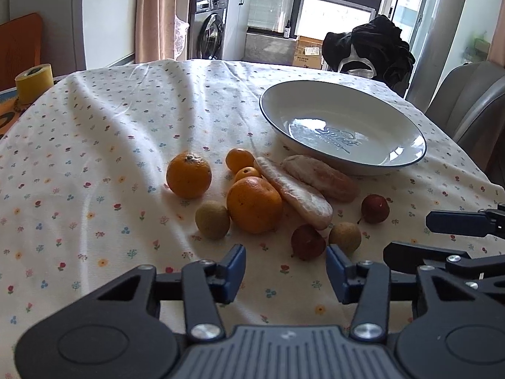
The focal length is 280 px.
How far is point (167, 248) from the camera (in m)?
0.182
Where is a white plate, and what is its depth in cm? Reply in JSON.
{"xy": [347, 128], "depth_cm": 36.8}
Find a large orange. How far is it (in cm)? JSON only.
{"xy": [254, 204], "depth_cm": 19.5}
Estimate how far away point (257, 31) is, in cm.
262.2
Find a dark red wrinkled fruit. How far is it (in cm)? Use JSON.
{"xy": [374, 205], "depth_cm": 23.4}
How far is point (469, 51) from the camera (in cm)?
106.0
